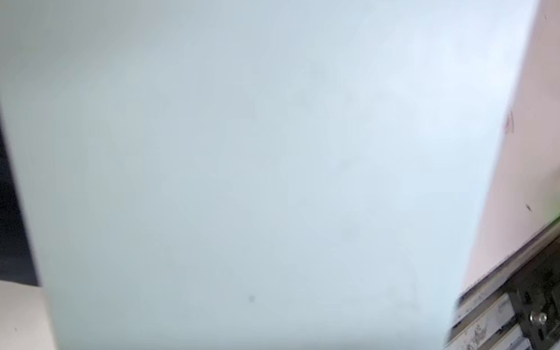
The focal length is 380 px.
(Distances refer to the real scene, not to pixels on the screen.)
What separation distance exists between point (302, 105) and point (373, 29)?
0.011 metres

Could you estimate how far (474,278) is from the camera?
0.353 m

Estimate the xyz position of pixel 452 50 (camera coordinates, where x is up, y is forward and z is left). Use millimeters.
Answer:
(14, 46, -20)

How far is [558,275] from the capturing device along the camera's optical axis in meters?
0.383

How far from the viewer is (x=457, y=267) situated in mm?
58

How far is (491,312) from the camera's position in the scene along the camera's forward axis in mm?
358

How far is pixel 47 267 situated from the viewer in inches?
2.02

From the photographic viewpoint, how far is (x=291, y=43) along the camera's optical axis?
44 mm

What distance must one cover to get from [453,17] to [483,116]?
0.012m

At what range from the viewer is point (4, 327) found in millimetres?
204

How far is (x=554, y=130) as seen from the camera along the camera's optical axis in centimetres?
40.9

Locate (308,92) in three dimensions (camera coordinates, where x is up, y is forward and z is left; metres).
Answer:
(0.009, 0.046, -0.003)

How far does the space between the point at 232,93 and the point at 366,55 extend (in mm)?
16

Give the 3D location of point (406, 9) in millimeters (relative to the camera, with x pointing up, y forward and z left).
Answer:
(17, 44, -14)

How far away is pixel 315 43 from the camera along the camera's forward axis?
44 millimetres
